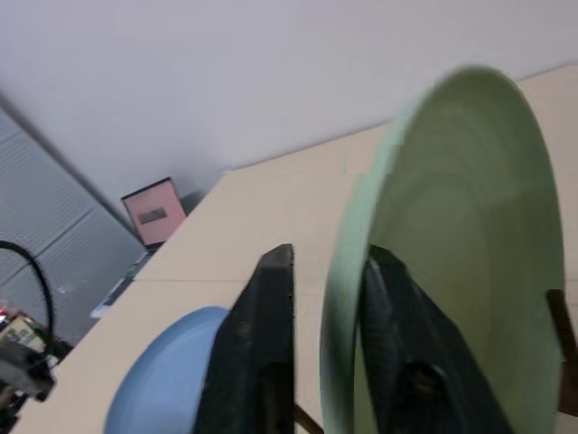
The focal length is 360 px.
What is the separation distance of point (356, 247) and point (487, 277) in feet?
0.420

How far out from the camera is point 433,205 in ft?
0.478

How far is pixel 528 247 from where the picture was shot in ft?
0.601

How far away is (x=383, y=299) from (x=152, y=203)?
115.0 cm

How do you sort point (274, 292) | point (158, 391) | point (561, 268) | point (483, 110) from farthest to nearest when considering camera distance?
point (158, 391) > point (561, 268) > point (483, 110) > point (274, 292)

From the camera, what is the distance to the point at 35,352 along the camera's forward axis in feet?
0.611

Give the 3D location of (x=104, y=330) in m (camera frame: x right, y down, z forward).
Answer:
(-0.328, 0.206, 0.643)

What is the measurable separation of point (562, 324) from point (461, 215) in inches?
3.37

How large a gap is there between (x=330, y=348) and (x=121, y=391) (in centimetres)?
45.4

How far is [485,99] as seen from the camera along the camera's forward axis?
5.53 inches

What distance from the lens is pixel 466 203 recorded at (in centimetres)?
16.1

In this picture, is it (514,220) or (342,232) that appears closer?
(342,232)

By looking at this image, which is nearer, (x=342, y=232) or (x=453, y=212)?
(x=342, y=232)

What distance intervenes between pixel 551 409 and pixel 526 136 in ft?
0.427

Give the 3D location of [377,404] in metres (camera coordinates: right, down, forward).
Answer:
(0.018, 0.036, 0.069)

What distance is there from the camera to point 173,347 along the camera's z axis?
0.467 meters

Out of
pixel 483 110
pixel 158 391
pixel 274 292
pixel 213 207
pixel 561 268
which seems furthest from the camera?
pixel 213 207

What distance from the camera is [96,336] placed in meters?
0.638

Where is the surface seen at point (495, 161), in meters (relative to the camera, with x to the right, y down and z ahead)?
(0.097, -0.026, 0.163)

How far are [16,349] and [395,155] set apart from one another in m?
0.216

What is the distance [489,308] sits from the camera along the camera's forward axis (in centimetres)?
17.7

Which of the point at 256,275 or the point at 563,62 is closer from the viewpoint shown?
the point at 256,275

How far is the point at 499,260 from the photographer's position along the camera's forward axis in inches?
7.04
